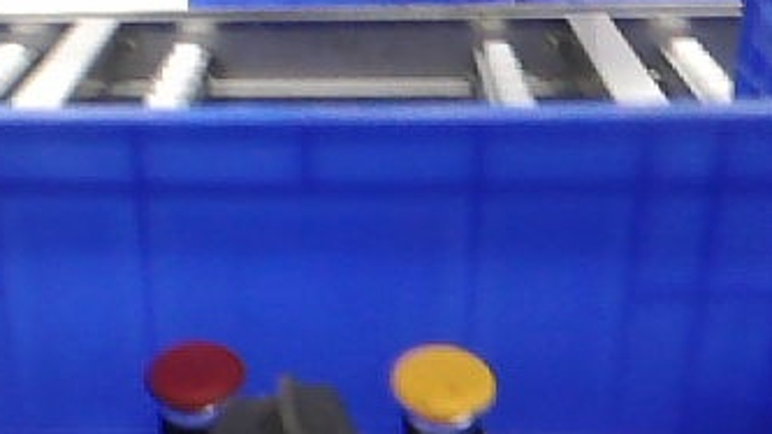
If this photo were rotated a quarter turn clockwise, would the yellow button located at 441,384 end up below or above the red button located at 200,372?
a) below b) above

a

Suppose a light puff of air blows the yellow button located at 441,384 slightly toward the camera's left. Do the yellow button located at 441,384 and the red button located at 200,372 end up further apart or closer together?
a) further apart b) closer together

b

